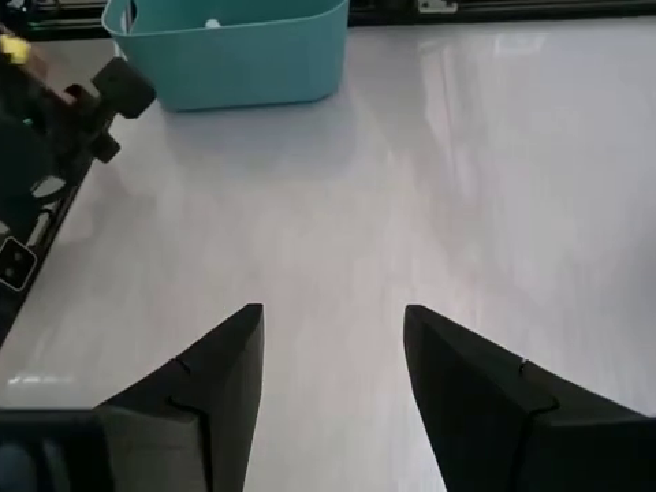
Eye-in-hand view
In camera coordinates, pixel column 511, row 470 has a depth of 64 mm.
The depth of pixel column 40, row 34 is 680 mm.
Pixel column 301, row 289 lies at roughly 411 mm from the camera.
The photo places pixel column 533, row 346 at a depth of 371 mm.
